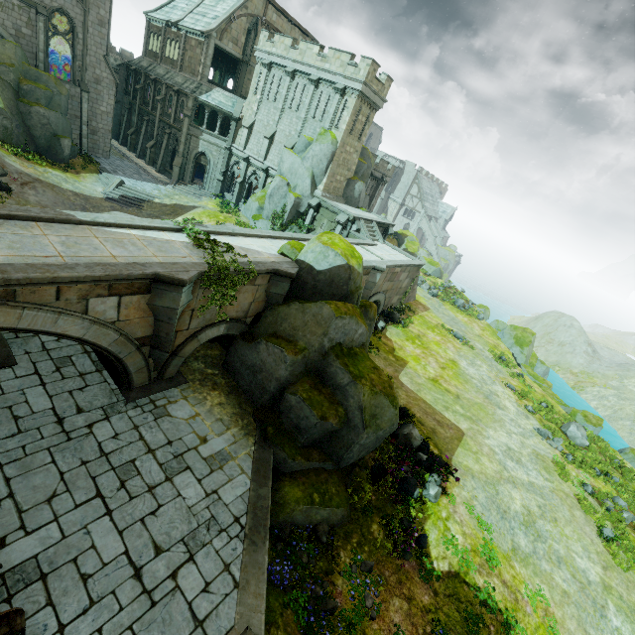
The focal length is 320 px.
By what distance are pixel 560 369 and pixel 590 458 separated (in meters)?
45.8

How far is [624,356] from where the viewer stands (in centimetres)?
6550

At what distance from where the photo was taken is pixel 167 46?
36250 millimetres

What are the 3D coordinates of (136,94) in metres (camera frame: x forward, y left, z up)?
(39.06, 22.28, 27.40)

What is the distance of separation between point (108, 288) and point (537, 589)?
18.0 m

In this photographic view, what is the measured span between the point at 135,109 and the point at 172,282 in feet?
140

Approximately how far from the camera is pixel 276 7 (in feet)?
113

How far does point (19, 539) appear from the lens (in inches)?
285

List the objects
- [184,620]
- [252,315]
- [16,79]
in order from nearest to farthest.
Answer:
[184,620] < [252,315] < [16,79]

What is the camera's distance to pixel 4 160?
23.1 meters

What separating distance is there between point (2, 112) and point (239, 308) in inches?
1105

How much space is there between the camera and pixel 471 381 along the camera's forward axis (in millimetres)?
23250

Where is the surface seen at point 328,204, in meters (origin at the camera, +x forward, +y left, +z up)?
(28.48, -1.02, 10.10)

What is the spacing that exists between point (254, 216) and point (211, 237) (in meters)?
18.4

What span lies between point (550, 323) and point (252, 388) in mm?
72107

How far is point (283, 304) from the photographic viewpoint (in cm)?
1455

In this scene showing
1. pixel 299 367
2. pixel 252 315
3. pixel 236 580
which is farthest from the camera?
pixel 252 315

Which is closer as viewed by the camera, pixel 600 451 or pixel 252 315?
pixel 252 315

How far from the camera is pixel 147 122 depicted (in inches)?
1489

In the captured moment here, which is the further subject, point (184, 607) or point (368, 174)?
point (368, 174)

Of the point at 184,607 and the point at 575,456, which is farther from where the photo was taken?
the point at 575,456

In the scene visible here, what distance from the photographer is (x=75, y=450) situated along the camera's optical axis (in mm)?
9250

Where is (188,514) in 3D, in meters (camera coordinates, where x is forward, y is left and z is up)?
(9.00, 3.67, -5.58)
